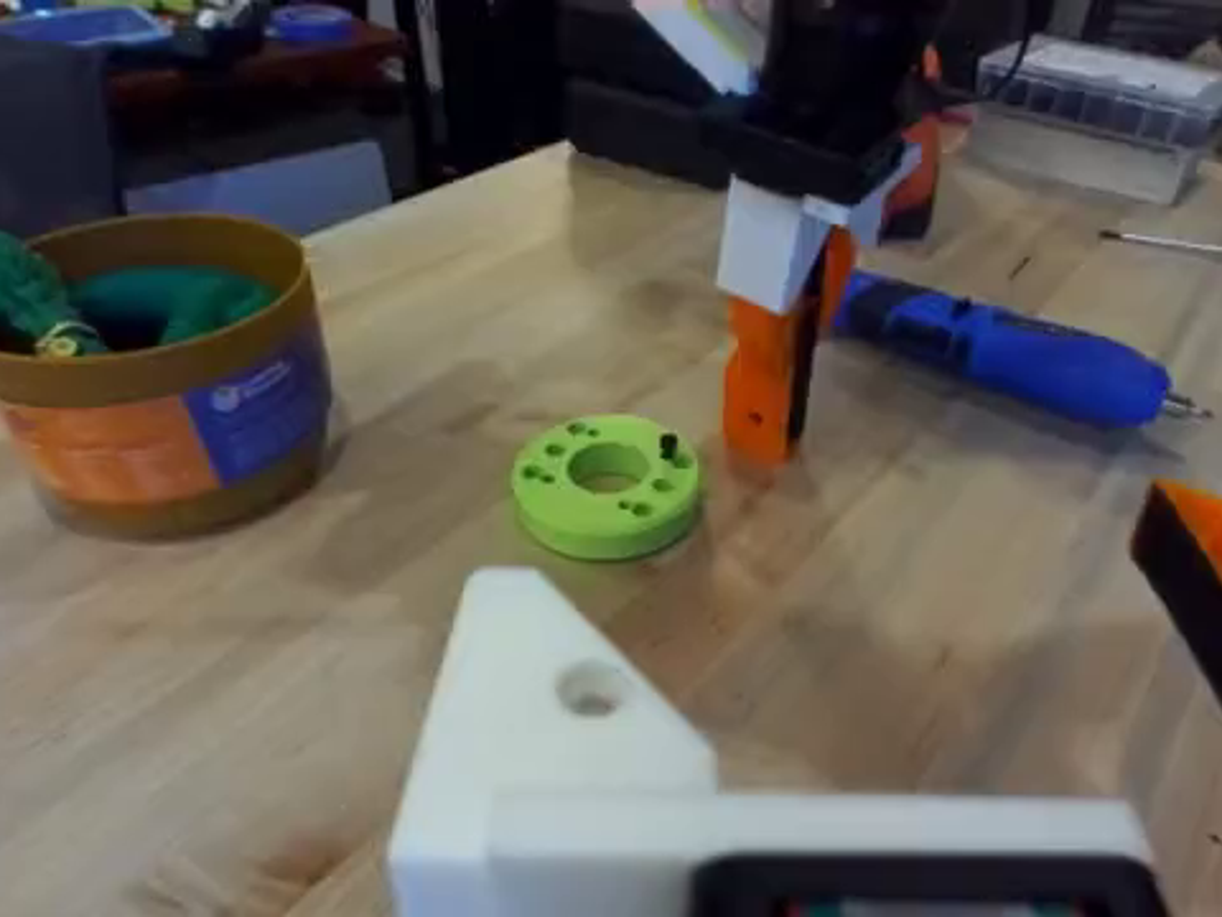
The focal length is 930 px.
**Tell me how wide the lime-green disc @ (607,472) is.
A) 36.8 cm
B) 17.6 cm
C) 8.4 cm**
C

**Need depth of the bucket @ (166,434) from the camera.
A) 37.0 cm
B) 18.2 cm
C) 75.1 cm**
A

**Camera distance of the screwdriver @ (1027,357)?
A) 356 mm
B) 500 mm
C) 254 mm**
B

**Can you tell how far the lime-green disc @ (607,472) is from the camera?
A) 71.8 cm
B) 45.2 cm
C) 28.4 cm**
B

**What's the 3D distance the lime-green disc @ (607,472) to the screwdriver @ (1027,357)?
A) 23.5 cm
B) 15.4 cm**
A

